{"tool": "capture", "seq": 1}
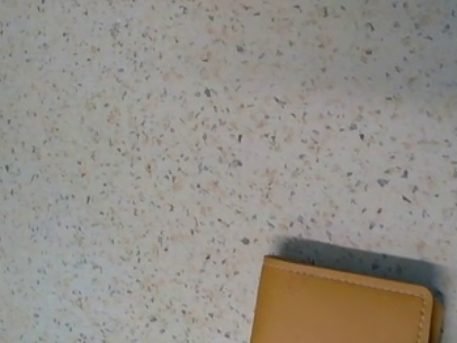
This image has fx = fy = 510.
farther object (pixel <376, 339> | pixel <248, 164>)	pixel <248, 164>
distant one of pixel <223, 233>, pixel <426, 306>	pixel <223, 233>
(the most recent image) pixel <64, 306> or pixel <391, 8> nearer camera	pixel <391, 8>
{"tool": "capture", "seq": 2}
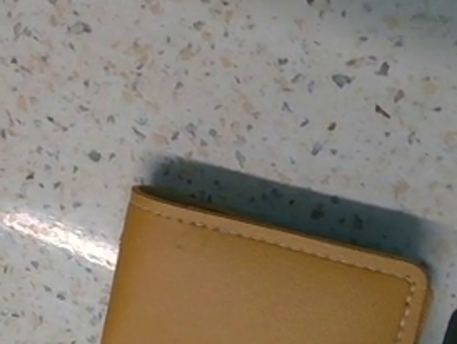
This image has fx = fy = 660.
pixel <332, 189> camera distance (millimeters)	173
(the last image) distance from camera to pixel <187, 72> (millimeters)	173
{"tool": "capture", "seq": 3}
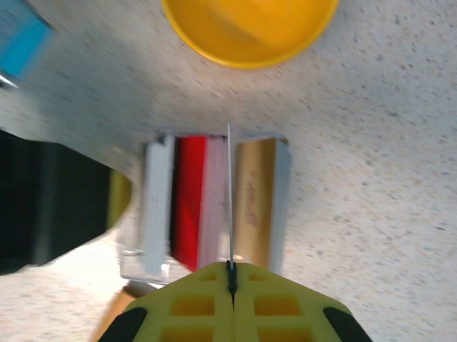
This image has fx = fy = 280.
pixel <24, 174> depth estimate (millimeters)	126
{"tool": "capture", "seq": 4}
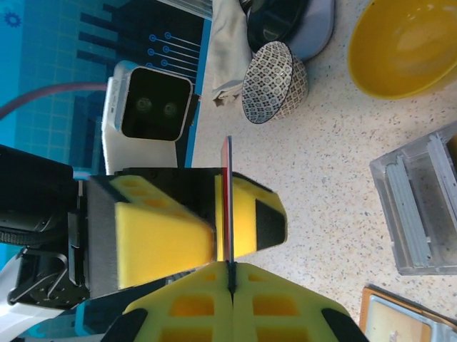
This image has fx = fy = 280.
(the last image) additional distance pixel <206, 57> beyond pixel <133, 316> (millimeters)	725
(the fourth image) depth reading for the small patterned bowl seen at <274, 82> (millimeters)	442
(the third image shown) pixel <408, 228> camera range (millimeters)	231
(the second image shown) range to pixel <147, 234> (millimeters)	172
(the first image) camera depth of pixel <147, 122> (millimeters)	275
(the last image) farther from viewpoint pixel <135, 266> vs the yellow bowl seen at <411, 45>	yellow bowl seen at <411, 45>
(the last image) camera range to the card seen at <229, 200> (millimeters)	95
